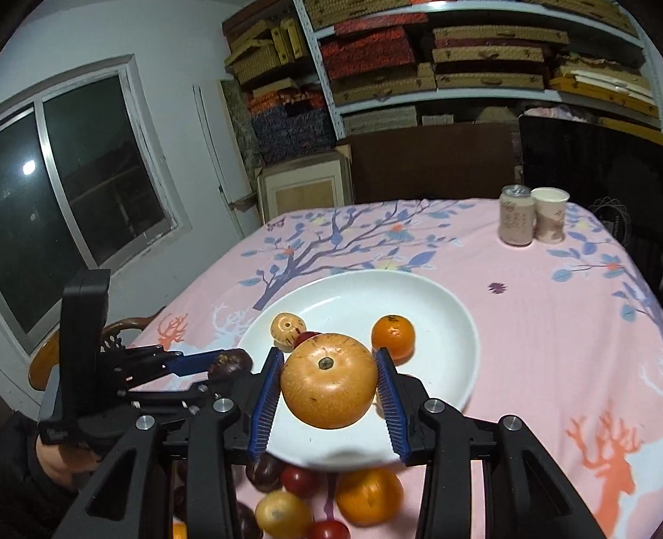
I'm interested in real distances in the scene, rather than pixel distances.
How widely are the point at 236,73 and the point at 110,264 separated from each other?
4.569 feet

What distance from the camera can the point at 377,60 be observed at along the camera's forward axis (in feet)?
3.091

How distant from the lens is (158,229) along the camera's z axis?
126.3 cm

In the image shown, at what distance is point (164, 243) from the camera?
4.036ft

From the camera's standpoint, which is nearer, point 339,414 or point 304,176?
point 339,414

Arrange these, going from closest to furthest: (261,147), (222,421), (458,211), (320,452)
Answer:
(222,421) < (320,452) < (458,211) < (261,147)

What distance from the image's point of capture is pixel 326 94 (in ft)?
4.040

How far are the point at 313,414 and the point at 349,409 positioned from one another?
0.014 meters

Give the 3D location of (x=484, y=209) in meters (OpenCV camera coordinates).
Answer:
(0.327, -0.132, 0.503)

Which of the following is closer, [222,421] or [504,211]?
[222,421]

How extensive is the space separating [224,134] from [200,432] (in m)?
1.754

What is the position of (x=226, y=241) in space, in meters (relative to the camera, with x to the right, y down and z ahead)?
(-0.642, -0.178, 1.566)

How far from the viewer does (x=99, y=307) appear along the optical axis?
0.104 metres

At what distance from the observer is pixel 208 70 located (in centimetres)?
123.5

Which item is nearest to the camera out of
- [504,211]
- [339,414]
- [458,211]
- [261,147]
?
[339,414]

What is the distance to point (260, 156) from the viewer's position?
1.695 m

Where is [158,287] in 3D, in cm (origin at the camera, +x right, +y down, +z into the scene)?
(-90.3, 8.3, 120.6)

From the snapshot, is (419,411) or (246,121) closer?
(419,411)

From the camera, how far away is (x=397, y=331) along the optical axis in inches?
9.66

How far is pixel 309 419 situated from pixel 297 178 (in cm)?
151.8

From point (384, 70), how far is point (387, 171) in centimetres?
53.1

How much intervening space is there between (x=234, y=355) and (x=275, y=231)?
51.6 cm

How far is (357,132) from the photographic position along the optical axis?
1314 mm
